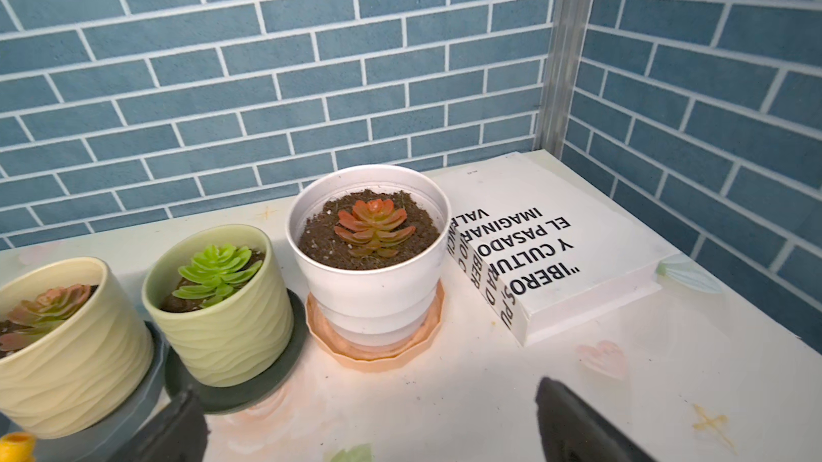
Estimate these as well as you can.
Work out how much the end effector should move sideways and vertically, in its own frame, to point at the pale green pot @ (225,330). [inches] Left: 4.2 inches; down: 4.4 inches
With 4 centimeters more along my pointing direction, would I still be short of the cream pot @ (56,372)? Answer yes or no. Yes
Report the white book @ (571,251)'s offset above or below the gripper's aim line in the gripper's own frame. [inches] Down: 3.9 inches
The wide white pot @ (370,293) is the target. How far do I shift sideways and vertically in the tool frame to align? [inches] Right: 0.2 inches; down: 2.8 inches
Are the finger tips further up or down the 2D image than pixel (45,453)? Up
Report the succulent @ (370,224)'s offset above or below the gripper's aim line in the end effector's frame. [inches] Down: 2.1 inches
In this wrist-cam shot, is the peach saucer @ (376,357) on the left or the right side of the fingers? Right
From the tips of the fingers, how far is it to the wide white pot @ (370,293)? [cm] 14.3 centimeters
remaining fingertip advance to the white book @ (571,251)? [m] 0.218 meters
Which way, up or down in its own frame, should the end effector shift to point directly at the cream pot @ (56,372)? Down
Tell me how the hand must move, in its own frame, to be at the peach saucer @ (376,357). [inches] Right: 0.4 inches; down: 6.4 inches; forward: 6.0 inches
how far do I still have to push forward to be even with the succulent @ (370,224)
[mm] 186 millimeters
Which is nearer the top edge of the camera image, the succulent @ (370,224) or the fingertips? The succulent @ (370,224)
